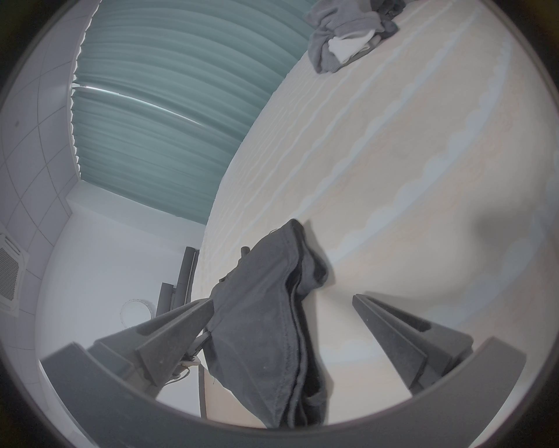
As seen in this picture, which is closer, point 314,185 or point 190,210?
point 314,185

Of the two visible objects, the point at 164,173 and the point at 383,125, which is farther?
the point at 164,173

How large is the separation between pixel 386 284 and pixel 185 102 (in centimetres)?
181.6

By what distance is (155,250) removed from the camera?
1.943 meters

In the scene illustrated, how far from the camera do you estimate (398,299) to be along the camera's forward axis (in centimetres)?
7.1

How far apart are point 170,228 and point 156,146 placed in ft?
4.157

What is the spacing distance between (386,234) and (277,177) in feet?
0.718

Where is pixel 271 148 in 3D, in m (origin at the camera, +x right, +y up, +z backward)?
(-0.020, 0.195, -0.368)

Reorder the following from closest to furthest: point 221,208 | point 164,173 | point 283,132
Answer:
1. point 283,132
2. point 221,208
3. point 164,173

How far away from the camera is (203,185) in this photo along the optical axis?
1.883 meters

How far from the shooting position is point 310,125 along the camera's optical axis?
23.1 cm

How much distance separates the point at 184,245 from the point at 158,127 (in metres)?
1.676

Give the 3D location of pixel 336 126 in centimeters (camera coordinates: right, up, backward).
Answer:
(7.5, 12.8, -17.0)

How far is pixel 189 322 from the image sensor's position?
0.208ft

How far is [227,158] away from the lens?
1.612m

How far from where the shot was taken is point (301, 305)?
12.8cm

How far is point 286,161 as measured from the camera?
260 millimetres

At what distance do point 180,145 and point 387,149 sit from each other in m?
1.942

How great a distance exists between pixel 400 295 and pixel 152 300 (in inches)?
103.79

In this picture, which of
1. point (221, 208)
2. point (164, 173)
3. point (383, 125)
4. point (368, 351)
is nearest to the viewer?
point (368, 351)

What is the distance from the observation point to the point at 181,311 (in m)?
0.065

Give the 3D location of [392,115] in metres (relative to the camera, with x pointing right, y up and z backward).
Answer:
(0.109, 0.104, -0.102)

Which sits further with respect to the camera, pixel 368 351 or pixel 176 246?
pixel 176 246
